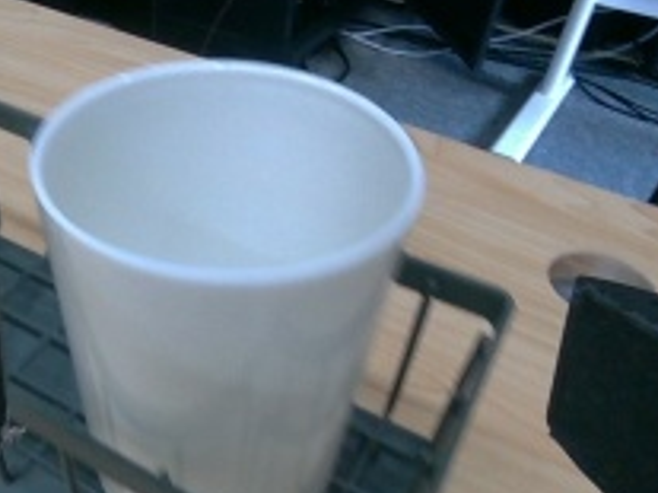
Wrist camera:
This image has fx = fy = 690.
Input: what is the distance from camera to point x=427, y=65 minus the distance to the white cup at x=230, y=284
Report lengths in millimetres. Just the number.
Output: 1810
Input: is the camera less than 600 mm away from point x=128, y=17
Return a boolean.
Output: False
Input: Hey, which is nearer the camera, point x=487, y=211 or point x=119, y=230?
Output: point x=119, y=230
